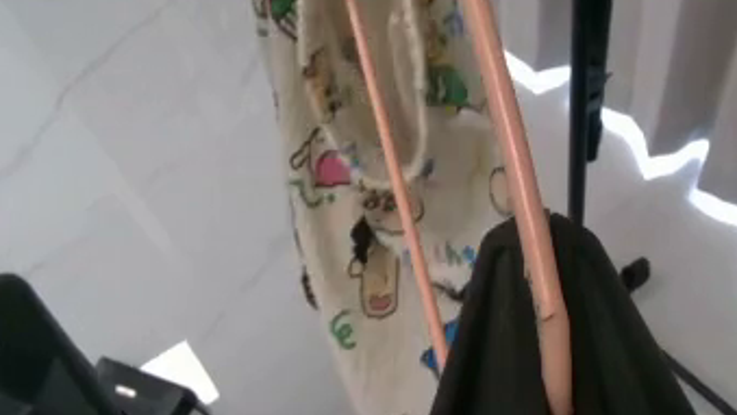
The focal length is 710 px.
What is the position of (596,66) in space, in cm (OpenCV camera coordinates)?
(26.8, -16.6, 80.5)

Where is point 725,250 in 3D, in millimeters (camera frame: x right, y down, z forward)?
(696, 82, 1287)

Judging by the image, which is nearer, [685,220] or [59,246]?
[685,220]

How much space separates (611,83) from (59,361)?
3.947ft

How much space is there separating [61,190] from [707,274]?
144.9 centimetres

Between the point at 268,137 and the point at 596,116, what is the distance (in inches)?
38.57

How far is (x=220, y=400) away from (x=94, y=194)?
65.6cm

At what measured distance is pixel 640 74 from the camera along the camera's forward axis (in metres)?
1.306

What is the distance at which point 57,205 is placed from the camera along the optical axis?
1734 millimetres

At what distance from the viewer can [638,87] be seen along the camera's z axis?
1333mm

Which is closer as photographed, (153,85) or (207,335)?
(207,335)

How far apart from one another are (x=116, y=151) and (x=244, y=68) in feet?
1.211

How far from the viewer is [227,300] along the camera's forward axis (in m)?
1.457

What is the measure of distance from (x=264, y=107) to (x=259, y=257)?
436mm

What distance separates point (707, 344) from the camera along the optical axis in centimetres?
119.2

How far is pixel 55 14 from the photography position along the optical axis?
7.245ft

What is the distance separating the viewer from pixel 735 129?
1.165 metres

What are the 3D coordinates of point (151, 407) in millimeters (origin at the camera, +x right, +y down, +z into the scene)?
(-385, 362, 1314)

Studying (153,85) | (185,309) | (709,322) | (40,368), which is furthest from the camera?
(153,85)

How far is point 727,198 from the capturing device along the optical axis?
1.264 m

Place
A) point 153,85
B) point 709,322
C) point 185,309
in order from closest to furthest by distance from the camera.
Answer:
point 709,322 → point 185,309 → point 153,85

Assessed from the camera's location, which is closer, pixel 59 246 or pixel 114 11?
pixel 59 246

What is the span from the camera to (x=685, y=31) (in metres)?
1.170
